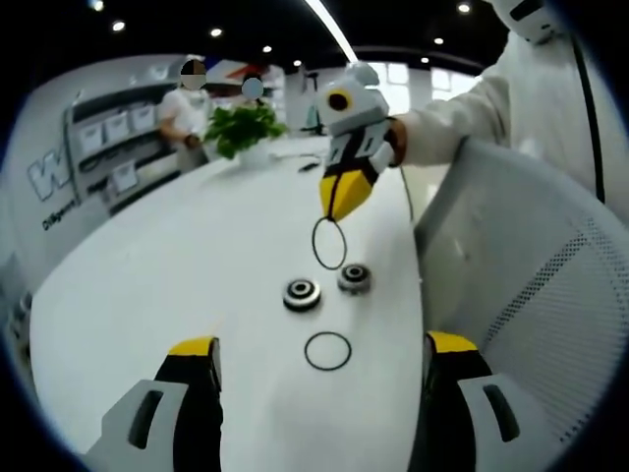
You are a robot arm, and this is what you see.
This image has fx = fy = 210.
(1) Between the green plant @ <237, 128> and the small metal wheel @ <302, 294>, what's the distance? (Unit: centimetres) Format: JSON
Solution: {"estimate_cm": 76.4}
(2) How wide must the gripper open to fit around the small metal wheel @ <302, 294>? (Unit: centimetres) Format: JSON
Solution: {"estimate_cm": 4.0}
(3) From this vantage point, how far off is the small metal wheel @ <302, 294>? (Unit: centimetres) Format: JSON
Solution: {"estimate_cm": 21.7}
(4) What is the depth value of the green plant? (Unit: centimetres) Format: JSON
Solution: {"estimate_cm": 69.9}
